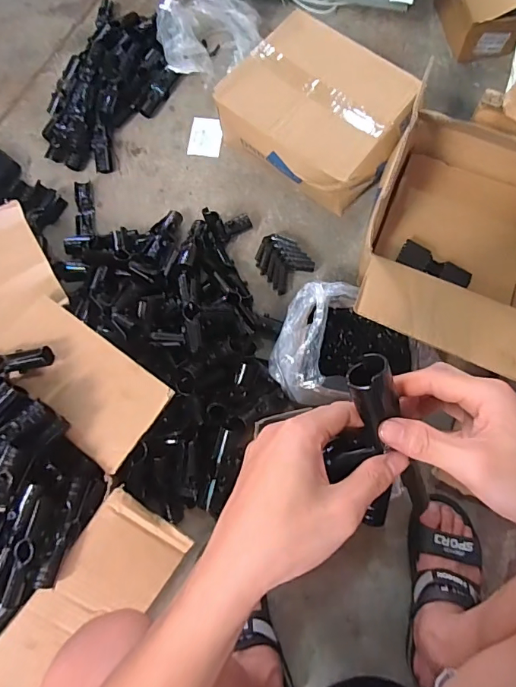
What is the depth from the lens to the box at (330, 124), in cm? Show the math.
Edge pixels: (237, 65), (388, 160)
Actual size across the line of sight ≈ 35.8 cm
Size in pixels = √((388 − 237)² + (160 − 65)²) = 178 px
Focal length ≈ 450 px
Distance = focal length × actual size ÷ size in pixels = 450 × 35.8 ÷ 178 = 90.5 cm
